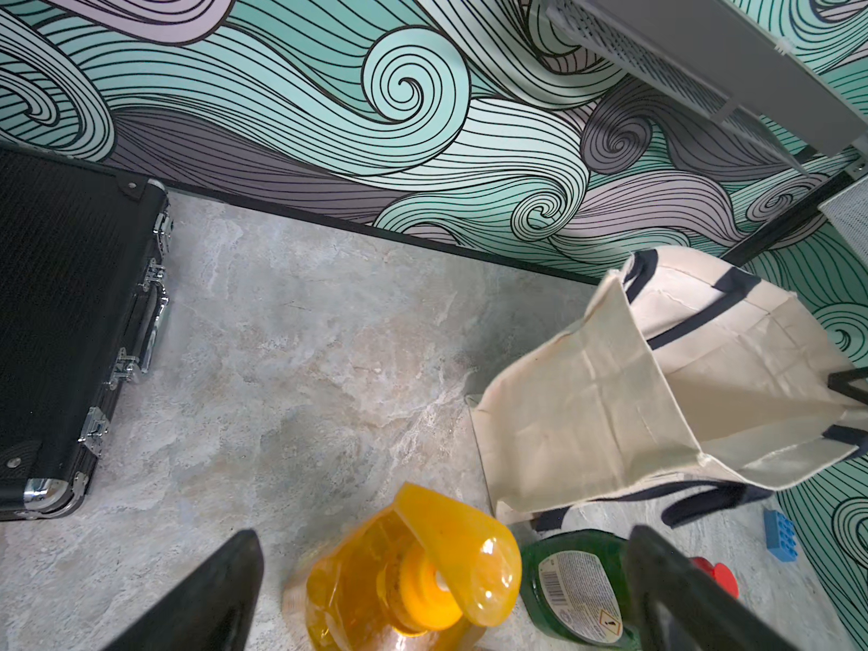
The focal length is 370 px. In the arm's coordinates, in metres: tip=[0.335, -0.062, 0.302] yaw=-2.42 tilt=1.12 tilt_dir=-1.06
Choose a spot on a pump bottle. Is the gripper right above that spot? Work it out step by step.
Pump bottle: at (408, 575)
Spot straight below the gripper: (353, 570)
Error right in the image ≈ 0.015 m
Error up in the image ≈ -0.004 m
Image right, in the arm's axes = (cos(yaw), sin(yaw)) = (cos(-2.42), sin(-2.42)) = (-0.751, -0.661)
Image up, in the arm's axes = (-sin(yaw), cos(yaw)) = (0.661, -0.751)
Move = error right × image right + error up × image up = 0.015 × (-0.751, -0.661) + (-0.004) × (0.661, -0.751) = (-0.014, -0.007) m
Goal = tip + move = (0.335, -0.062) + (-0.014, -0.007) = (0.321, -0.069) m
Distance to move = √((-0.014)² + (-0.007)²) = 0.016 m
Lined up (within 0.02 m)? 0.016 < 0.02, so yes
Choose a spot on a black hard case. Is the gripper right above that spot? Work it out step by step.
Black hard case: at (24, 327)
Spot straight below the gripper: (353, 570)
Error right in the image ≈ -0.242 m
Error up in the image ≈ 0.145 m
Image right, in the arm's axes = (cos(yaw), sin(yaw)) = (cos(-2.42), sin(-2.42)) = (-0.751, -0.661)
Image up, in the arm's axes = (-sin(yaw), cos(yaw)) = (0.661, -0.751)
Move = error right × image right + error up × image up = -0.242 × (-0.751, -0.661) + 0.145 × (0.661, -0.751) = (0.278, 0.051) m
Goal = tip + move = (0.335, -0.062) + (0.278, 0.051) = (0.613, -0.011) m
Distance to move = √(0.278² + 0.051²) = 0.283 m
Lined up (within 0.02 m)? 0.283 ≥ 0.02, so no
